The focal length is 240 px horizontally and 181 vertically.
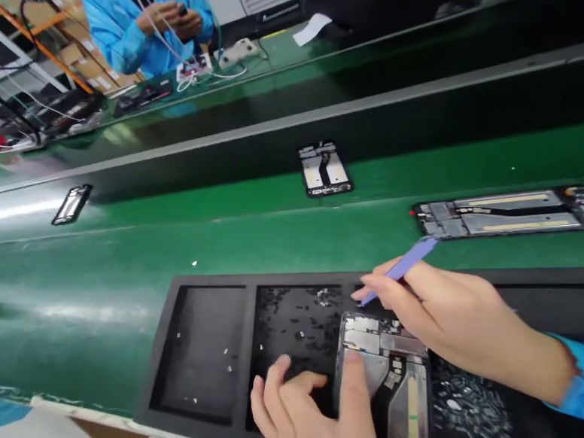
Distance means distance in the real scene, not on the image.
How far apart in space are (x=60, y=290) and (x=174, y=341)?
0.31m

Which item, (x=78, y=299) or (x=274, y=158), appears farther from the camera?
(x=274, y=158)

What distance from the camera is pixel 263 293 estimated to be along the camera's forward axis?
0.31 m

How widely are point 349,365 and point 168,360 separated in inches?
9.14

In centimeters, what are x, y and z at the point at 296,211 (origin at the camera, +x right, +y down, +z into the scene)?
(0.4, -1.5, 40.5)

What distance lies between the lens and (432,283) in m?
0.18

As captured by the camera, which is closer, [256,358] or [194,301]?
[256,358]

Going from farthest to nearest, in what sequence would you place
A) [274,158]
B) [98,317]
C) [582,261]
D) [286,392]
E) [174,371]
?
[274,158] > [98,317] > [582,261] > [174,371] > [286,392]

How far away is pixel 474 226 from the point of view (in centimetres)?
33.8

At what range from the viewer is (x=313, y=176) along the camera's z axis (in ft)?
1.48

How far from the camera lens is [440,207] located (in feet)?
1.19

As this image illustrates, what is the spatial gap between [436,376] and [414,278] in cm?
15.7

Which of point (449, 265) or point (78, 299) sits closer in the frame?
point (449, 265)

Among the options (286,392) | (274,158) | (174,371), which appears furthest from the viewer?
(274,158)

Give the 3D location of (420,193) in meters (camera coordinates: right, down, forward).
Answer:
(0.178, -0.047, 0.391)

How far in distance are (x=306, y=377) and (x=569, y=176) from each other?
1.462ft

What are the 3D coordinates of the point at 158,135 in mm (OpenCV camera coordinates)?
(-1167, -957, 2007)

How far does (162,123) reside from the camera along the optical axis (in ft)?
6.12

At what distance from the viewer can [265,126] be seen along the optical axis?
1.948 ft

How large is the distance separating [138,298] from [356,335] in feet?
1.10

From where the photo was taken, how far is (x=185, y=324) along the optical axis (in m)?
0.30

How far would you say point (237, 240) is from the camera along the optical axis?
385mm

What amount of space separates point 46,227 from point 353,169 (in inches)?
30.32
